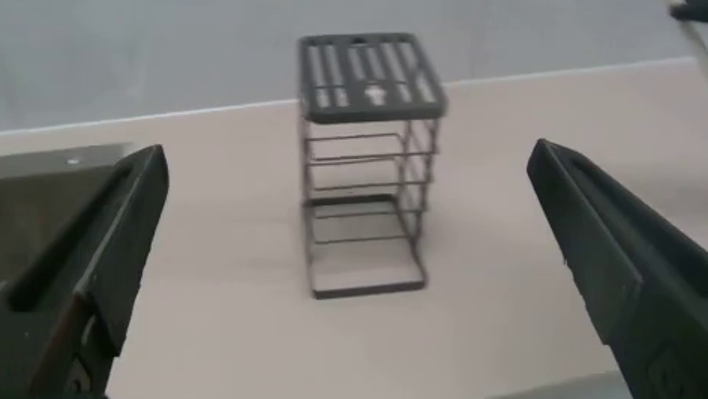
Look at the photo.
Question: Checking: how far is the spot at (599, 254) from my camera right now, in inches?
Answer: 4.0 in

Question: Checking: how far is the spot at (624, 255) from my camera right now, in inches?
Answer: 3.7 in

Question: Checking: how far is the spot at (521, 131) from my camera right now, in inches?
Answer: 29.4 in

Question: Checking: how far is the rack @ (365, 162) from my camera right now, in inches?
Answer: 26.1 in

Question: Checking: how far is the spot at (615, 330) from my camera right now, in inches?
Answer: 3.9 in

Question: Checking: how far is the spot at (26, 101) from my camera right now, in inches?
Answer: 26.7 in

